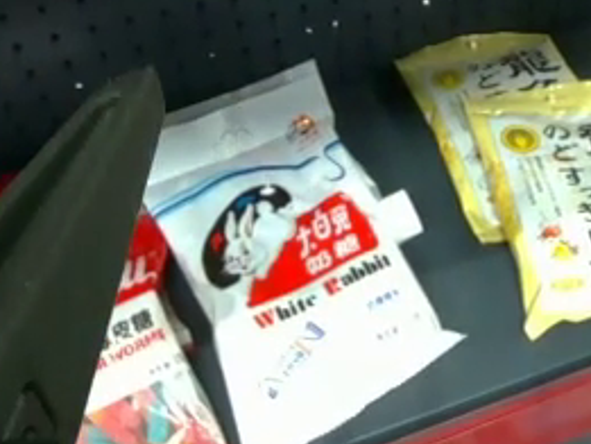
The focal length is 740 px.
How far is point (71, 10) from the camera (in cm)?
48.9
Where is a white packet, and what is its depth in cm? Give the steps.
Pixel: (261, 202)
Edges: (196, 106), (358, 410)
Span in pixels = sqrt((358 - 196)**2 + (410 - 106)**2) = 344 px
True span ~ 22.6 cm
Distance = focal length * true span / span in pixels = 740 * 22.6 / 344 = 48.6 cm
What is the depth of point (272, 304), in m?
0.429
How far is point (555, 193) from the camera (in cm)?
49.4
